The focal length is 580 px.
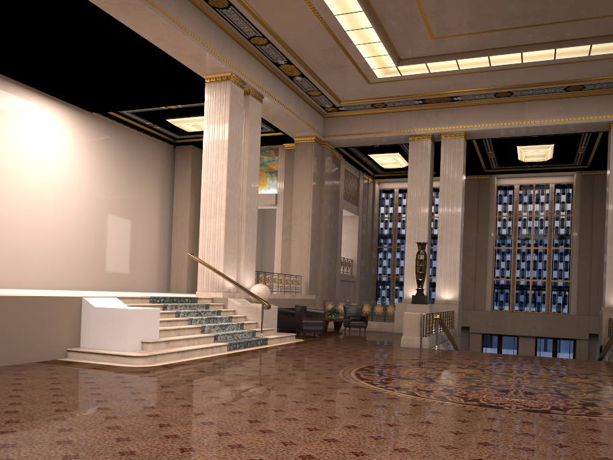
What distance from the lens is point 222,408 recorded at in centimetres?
555

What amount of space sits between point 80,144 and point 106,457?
598 inches

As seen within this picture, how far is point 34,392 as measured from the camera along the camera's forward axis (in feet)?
19.7

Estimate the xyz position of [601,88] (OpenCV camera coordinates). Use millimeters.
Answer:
(8293, -3952, 16987)

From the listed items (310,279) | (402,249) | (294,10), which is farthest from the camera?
(402,249)

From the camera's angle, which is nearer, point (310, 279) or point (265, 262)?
point (310, 279)

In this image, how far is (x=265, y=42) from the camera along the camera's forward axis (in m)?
14.7

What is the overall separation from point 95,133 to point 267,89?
5.82 meters

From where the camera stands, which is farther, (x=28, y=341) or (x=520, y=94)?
(x=520, y=94)

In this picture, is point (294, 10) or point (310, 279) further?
point (310, 279)

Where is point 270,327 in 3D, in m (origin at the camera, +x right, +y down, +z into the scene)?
(-0.86, 2.32, 13.72)

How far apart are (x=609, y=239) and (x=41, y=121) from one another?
16.2 meters

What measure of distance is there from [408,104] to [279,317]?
801 cm

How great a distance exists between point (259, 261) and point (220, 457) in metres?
24.7

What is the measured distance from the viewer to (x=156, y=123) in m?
19.4

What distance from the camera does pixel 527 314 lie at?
2320 cm

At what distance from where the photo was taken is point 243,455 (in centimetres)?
397

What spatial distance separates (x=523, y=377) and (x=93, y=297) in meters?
6.97

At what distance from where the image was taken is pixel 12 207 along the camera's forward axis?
15.1 metres

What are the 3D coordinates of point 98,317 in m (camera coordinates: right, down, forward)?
(-3.31, 1.38, 9.09)

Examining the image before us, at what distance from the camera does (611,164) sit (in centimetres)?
1701

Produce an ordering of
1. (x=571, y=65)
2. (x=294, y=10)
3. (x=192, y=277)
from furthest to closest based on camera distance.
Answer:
(x=192, y=277), (x=571, y=65), (x=294, y=10)

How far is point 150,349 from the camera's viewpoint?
9.16 meters
